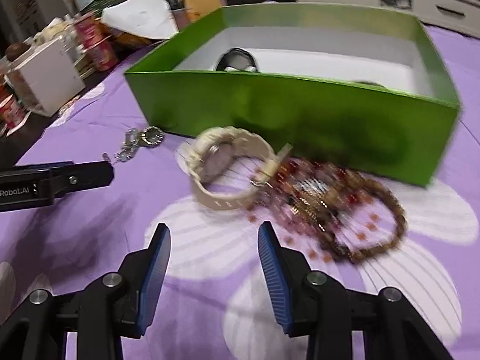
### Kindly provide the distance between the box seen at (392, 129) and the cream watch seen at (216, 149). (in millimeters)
roughly 123 mm

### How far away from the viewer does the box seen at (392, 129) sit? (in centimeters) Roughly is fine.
roughly 13 cm

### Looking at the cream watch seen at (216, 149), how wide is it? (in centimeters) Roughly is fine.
roughly 6 cm

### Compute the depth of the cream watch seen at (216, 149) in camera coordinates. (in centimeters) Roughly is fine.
roughly 19 cm

